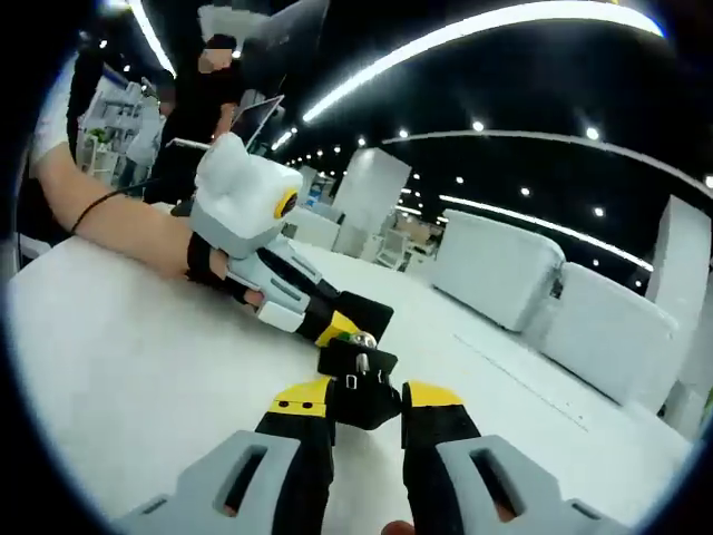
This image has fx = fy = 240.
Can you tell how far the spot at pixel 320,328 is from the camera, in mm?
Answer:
It's roughly 170 millimetres from the lens.
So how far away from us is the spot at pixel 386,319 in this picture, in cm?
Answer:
19.8 centimetres from the camera.
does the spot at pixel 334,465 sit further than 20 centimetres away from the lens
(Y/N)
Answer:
N
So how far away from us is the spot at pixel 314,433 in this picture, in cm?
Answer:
Depth: 6.2 centimetres.
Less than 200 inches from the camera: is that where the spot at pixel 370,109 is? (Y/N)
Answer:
Y
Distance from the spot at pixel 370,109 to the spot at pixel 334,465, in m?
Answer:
Best guess: 4.431 metres.
